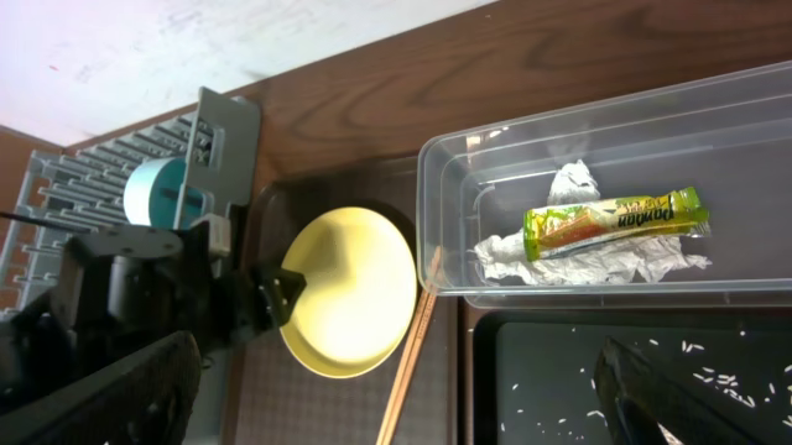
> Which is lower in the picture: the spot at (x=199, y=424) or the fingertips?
the spot at (x=199, y=424)
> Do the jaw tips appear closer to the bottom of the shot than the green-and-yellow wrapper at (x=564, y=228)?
yes
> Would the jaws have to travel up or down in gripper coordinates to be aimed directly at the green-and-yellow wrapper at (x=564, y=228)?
down
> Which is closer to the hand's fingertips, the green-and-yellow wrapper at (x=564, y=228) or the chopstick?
green-and-yellow wrapper
